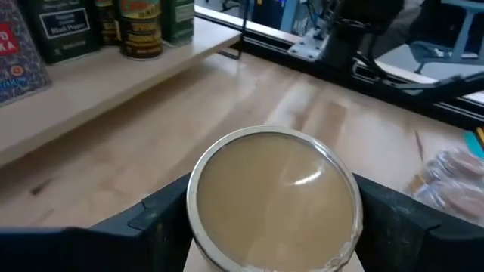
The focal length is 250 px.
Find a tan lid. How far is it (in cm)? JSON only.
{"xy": [274, 201], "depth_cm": 8.7}
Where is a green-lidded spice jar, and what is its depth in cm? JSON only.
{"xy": [63, 23], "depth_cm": 23.3}
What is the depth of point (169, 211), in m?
0.07
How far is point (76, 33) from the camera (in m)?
0.25
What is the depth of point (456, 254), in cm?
5.0
